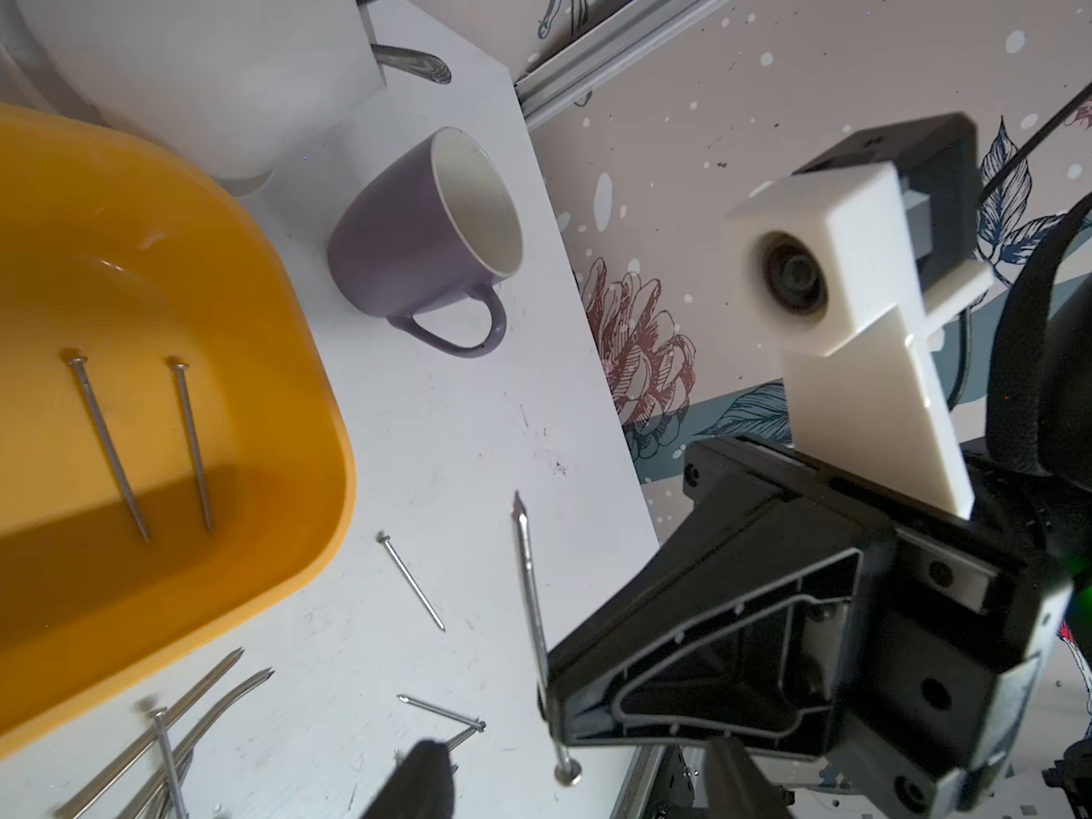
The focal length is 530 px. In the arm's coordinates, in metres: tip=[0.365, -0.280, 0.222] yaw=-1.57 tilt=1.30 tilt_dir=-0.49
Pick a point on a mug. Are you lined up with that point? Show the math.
Mug: at (409, 244)
Where the gripper would land, going straight down: (80, 784)
Error right in the image ≈ 0.024 m
Error up in the image ≈ 0.244 m
Image right, in the arm's axes = (cos(yaw), sin(yaw)) = (cos(-1.57), sin(-1.57)) = (0.001, -1.000)
Image up, in the arm's axes = (-sin(yaw), cos(yaw)) = (1.000, 0.001)
Move = error right · image right + error up · image up = 0.024 · (0.001, -1.000) + 0.244 · (1.000, 0.001) = (0.244, -0.024) m
New position = tip + move = (0.365, -0.280) + (0.244, -0.024) = (0.609, -0.304) m
Distance to move = √(0.244² + (-0.024)²) = 0.245 m
Lined up (within 0.02 m)? 0.245 ≥ 0.02, so no
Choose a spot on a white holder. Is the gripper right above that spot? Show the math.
White holder: at (207, 72)
Where the gripper would land, going straight down: (80, 784)
Error right in the image ≈ -0.081 m, ignoring height (the point only appears right of the landing spot because of the viewpoint)
Error up in the image ≈ 0.215 m
Image right, in the arm's axes = (cos(yaw), sin(yaw)) = (cos(-1.57), sin(-1.57)) = (0.001, -1.000)
Image up, in the arm's axes = (-sin(yaw), cos(yaw)) = (1.000, 0.001)
Move = error right · image right + error up · image up = -0.081 · (0.001, -1.000) + 0.215 · (1.000, 0.001) = (0.215, 0.081) m
New position = tip + move = (0.365, -0.280) + (0.215, 0.081) = (0.580, -0.199) m
Distance to move = √(0.215² + 0.081²) = 0.230 m
Lined up (within 0.02 m)? 0.230 ≥ 0.02, so no
